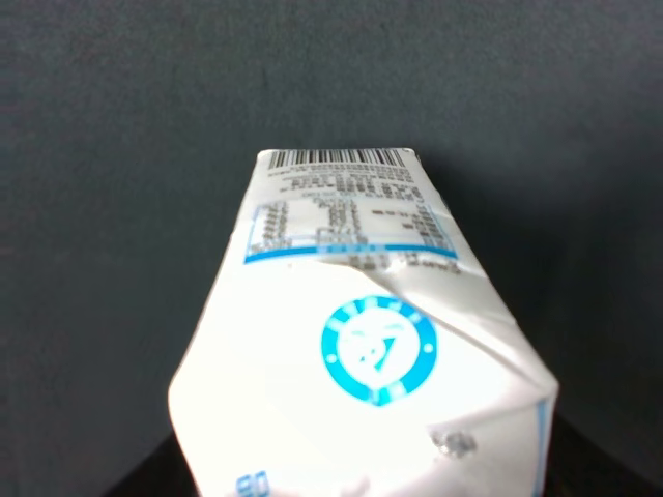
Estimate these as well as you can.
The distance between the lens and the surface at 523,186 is 23.0 cm.
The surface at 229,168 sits 22.5 cm from the camera.
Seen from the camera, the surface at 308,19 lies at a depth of 21.1 cm.
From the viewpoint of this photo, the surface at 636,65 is 21.9 cm away.
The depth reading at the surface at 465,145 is 22.5 cm.
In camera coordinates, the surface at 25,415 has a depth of 25.1 cm.
